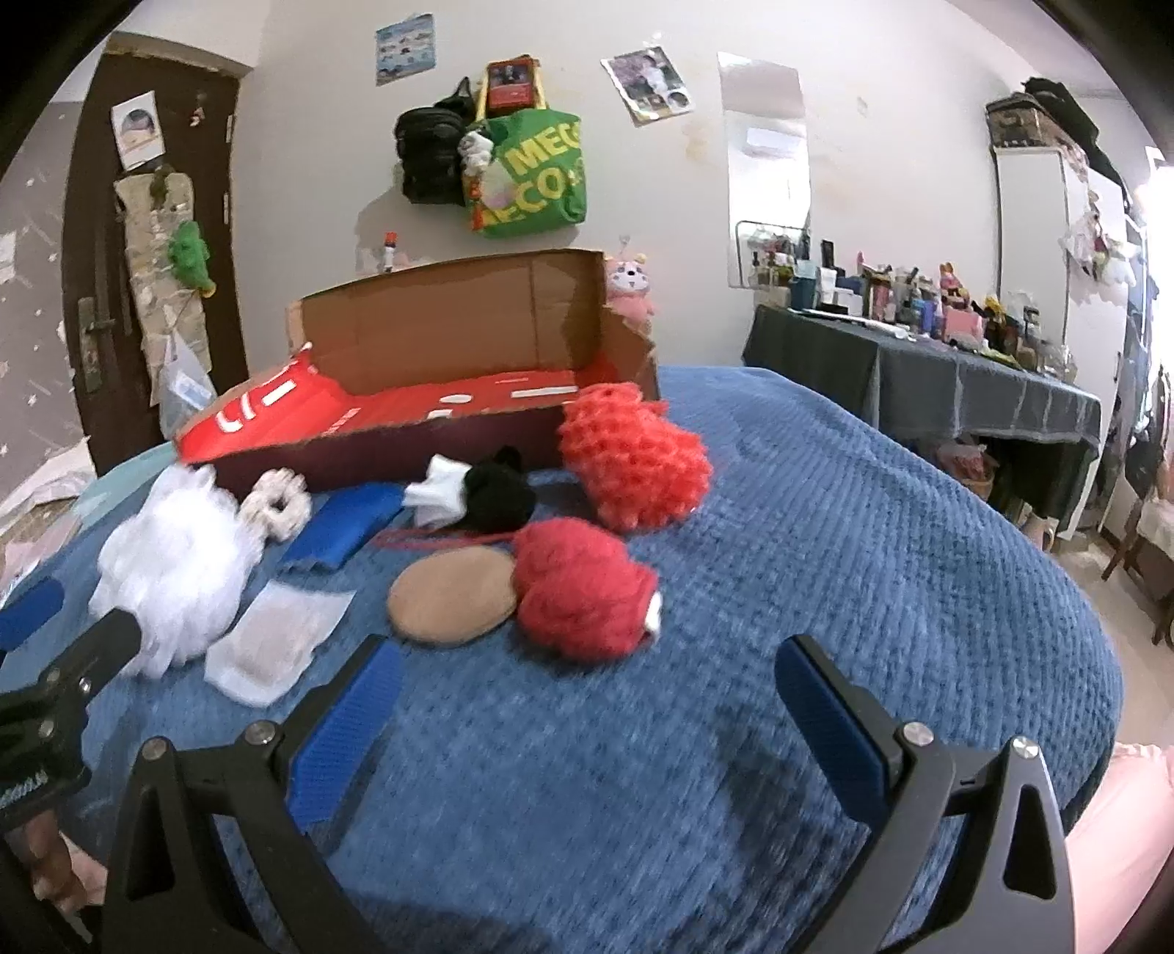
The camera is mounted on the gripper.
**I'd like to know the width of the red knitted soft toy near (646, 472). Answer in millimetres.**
about 50 mm

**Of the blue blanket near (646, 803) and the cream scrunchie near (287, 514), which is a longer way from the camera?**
the cream scrunchie

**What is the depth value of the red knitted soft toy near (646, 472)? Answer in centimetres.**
about 18.9 cm

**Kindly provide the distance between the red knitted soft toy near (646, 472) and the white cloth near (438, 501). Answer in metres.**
about 0.099 m

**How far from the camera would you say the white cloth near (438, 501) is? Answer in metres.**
about 0.209 m

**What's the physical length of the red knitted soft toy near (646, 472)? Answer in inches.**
about 3.0 in

